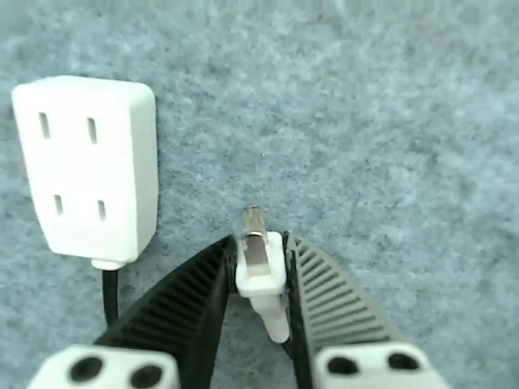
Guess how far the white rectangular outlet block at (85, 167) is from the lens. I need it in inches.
Approximately 3.8 inches
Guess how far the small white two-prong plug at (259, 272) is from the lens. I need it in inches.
Approximately 4.4 inches
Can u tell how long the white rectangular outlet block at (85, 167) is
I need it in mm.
Approximately 51 millimetres
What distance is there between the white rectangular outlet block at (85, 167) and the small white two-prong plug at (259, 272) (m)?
Approximately 0.057 metres
